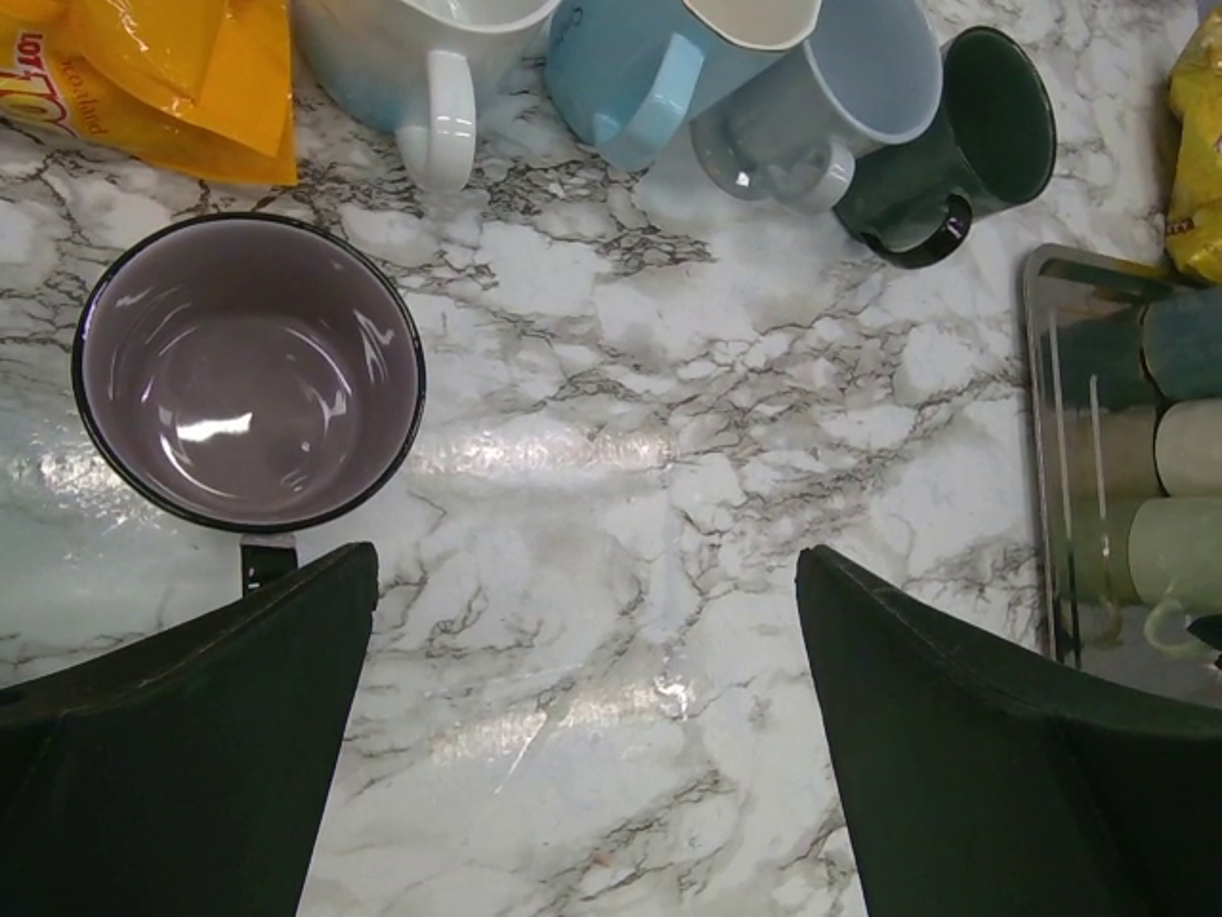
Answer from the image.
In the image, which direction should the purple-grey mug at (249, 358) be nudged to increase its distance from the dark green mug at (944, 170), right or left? left
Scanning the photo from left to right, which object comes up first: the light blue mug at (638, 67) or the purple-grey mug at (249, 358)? the purple-grey mug
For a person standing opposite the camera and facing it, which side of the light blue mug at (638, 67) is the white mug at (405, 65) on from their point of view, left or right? right
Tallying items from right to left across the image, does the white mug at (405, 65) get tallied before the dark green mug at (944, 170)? no
